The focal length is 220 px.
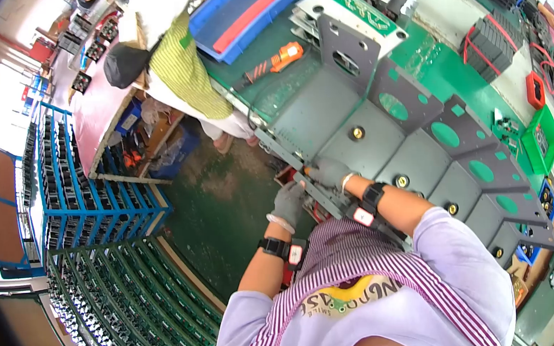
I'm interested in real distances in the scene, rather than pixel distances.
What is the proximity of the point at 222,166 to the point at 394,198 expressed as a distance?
4.203 feet

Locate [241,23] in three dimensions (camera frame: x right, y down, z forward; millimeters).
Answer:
(-122, -460, 557)

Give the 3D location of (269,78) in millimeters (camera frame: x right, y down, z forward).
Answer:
(-26, -277, 602)

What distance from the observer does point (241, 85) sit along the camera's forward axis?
23.93 inches

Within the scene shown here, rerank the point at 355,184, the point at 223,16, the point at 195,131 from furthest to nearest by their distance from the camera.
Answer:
the point at 195,131 → the point at 223,16 → the point at 355,184

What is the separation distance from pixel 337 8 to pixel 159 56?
20.29 inches

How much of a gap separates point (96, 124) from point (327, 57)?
3.832 feet

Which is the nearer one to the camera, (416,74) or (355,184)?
(355,184)

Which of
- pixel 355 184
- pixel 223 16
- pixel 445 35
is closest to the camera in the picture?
pixel 355 184

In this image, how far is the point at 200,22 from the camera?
0.668 metres

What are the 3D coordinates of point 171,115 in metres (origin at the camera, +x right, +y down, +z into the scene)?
(-0.642, -0.327, 1.171)

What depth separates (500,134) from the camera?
399 mm

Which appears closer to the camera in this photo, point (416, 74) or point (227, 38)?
point (416, 74)

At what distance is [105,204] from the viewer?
38.78 inches

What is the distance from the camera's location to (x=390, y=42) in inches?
15.65

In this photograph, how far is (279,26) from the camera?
23.73 inches

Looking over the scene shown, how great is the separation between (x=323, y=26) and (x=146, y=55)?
0.495m

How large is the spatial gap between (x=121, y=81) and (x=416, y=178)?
2.941 feet

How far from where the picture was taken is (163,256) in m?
1.311

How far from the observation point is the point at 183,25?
50.5 centimetres

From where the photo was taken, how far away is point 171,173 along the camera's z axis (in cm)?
146.1

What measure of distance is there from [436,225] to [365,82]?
1.267 feet

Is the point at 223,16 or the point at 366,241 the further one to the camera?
the point at 223,16
